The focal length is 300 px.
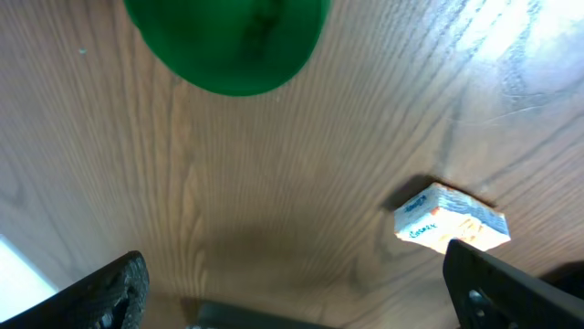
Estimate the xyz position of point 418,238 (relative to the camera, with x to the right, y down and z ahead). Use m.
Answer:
(0.108, 0.063, 0.247)

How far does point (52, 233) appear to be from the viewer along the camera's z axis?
1.365 feet

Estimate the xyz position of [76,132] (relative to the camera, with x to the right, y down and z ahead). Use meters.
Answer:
(-0.192, -0.028, 0.264)

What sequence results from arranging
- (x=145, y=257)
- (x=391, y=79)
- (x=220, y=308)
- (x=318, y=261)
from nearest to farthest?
(x=391, y=79)
(x=318, y=261)
(x=145, y=257)
(x=220, y=308)

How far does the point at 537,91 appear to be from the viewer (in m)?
0.178

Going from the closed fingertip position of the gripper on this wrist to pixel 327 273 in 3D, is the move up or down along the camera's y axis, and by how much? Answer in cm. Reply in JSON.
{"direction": "down", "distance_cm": 10.6}

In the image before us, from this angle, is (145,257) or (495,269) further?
(145,257)

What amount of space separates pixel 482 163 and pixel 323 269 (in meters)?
0.223

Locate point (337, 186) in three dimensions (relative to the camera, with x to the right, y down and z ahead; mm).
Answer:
(42, 21, 263)

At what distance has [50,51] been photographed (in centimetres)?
20.9

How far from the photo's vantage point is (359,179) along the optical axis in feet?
0.828

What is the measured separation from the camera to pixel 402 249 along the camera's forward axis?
31.4 centimetres

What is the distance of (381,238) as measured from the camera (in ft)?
1.003

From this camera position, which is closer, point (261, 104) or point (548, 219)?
point (261, 104)

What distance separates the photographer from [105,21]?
188mm

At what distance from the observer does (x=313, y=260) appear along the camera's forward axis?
1.179 feet

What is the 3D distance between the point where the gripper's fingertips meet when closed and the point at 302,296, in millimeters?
379

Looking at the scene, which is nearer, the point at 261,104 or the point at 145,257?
the point at 261,104

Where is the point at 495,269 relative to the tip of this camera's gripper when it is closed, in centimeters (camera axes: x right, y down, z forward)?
(5.2, -0.8, -2.1)

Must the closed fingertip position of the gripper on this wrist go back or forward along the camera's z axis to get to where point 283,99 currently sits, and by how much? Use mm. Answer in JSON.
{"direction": "forward", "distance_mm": 114}

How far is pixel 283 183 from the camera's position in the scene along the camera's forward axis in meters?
0.270

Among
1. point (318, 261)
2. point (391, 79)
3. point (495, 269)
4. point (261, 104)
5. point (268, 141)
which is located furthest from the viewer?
point (318, 261)

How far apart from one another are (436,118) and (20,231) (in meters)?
0.561

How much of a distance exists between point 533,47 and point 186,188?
0.946ft

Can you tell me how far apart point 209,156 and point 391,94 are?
6.17 inches

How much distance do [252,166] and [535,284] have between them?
21.5 cm

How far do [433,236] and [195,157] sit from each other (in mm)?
213
